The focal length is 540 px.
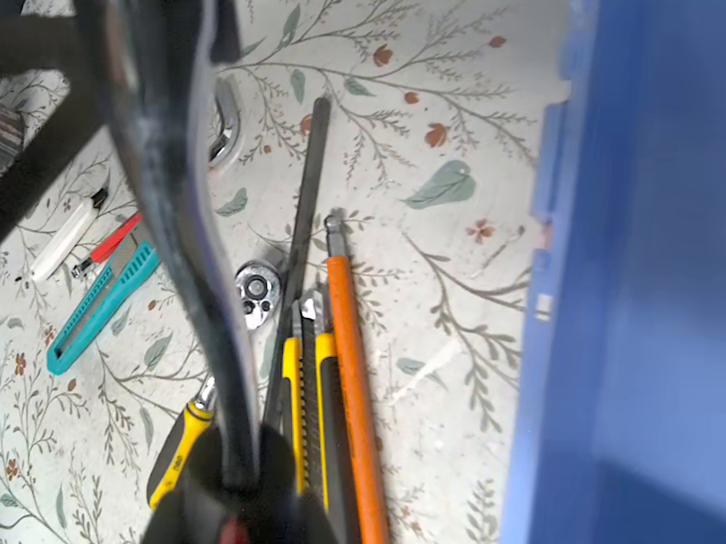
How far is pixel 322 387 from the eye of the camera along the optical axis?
0.264 m

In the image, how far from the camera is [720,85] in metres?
0.218

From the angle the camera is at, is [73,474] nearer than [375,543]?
No

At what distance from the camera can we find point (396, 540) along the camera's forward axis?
0.826 ft

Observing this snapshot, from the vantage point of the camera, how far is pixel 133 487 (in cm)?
33.1

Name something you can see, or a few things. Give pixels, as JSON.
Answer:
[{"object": "shaft", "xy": [159, 123]}]

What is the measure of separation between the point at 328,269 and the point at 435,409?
78 mm

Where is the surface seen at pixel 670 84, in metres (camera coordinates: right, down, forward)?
(0.110, -0.067, 0.225)

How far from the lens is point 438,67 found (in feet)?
0.895

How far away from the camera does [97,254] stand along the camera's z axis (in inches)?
14.70

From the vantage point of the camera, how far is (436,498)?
0.246 m

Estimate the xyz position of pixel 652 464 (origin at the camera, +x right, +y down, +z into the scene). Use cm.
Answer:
(9.2, 5.8, 21.3)

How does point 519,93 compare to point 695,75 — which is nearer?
point 695,75

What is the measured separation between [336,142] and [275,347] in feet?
0.358

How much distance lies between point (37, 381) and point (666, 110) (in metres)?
0.437

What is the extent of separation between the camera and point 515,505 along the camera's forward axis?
6.43 inches

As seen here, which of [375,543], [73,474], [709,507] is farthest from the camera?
[73,474]

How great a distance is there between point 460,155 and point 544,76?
0.045m
